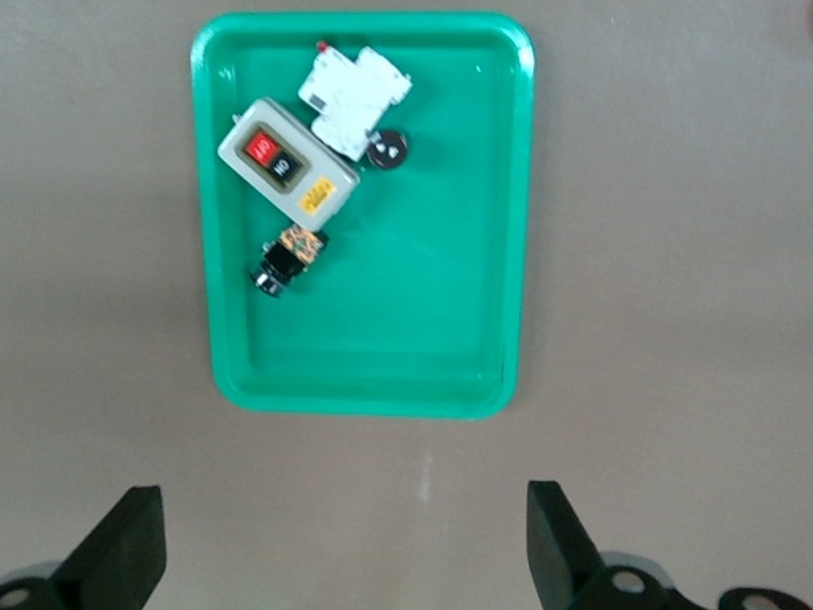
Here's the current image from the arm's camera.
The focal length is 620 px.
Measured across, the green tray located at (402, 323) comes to 0.26 meters.
